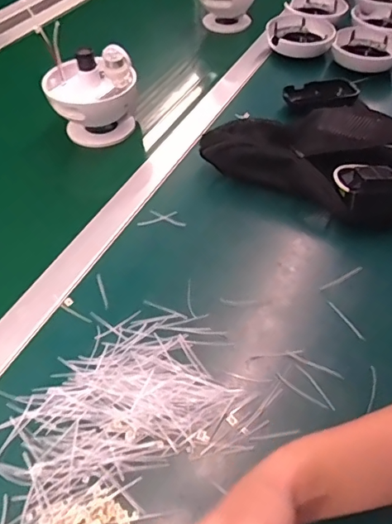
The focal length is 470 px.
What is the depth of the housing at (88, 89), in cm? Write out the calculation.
Edge pixels: (88, 48), (88, 147)
Real size ~ 13.1 cm
Size in the image = 147 - 48 = 99 px
Distance from the camera = focal length * real size / size in the image = 470 * 13.1 / 99 = 62.2 cm
